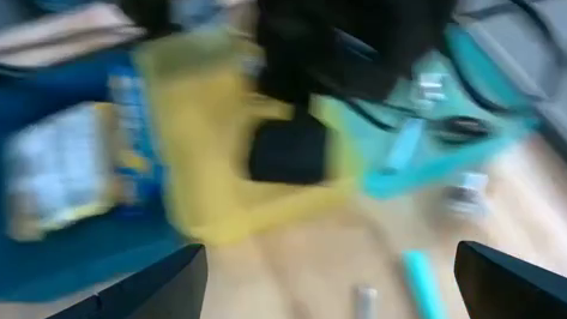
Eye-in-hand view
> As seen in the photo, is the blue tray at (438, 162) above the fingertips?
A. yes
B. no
A
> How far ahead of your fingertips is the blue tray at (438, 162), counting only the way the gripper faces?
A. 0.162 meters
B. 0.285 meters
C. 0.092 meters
B
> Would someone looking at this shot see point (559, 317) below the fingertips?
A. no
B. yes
B
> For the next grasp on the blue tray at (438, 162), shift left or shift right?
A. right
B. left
A
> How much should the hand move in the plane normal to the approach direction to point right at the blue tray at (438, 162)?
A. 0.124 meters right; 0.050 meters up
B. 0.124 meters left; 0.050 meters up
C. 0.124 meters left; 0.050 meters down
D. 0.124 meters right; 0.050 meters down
D
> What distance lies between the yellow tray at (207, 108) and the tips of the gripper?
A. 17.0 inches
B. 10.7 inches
A
